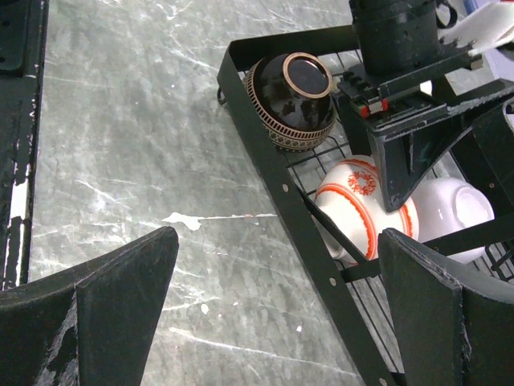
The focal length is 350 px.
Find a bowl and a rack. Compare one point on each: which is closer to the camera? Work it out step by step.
Bowl: pixel (287, 80), depth ≈ 33.1 cm
Rack: pixel (495, 164), depth ≈ 16.9 cm
Comparison: 16.9 < 33.1
Closer: rack
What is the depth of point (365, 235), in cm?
30.1
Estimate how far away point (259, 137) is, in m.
0.34
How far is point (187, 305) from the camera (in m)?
0.31
